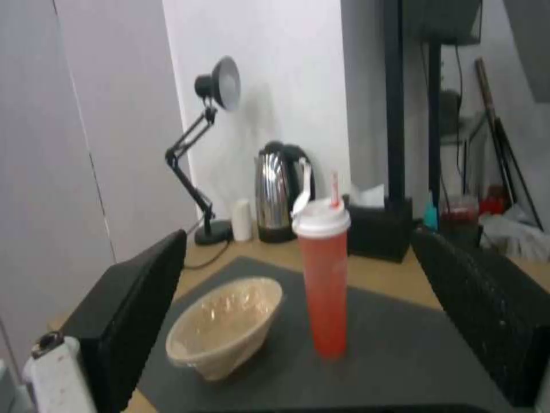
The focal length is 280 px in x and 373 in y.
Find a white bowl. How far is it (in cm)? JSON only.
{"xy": [224, 327], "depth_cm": 53.1}
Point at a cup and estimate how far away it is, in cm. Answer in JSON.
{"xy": [321, 224], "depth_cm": 40.1}
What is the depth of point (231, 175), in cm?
120.1
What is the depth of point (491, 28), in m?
2.20
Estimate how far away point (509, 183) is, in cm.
244.8
